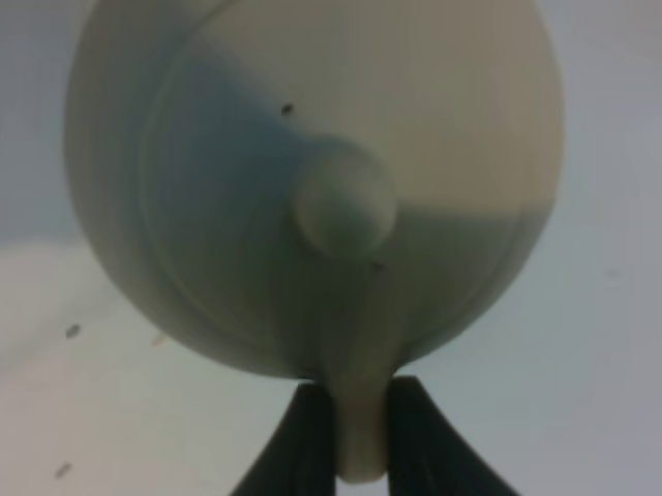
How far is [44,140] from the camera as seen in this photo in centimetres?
17.3

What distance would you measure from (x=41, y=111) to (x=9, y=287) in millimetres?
60

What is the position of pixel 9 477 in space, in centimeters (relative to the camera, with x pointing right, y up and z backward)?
(-12.8, -9.1, -25.2)

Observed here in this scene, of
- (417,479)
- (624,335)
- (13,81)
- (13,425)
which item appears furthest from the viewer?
(624,335)

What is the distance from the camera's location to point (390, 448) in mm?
106

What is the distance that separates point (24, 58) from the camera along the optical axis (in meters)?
0.155

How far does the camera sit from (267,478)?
0.084 meters

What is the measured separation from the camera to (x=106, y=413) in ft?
0.913

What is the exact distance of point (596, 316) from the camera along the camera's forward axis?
32.3 cm

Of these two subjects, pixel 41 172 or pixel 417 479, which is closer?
pixel 417 479

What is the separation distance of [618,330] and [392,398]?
0.881 feet

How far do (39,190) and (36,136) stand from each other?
0.018 metres

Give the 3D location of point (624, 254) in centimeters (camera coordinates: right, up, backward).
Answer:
(13.8, -0.3, -30.2)

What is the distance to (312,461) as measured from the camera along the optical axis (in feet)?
0.287

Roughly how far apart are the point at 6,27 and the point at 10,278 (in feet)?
0.257

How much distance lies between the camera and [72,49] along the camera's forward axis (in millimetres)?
163

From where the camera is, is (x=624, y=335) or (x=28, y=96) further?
(x=624, y=335)

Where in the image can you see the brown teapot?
[311,155]
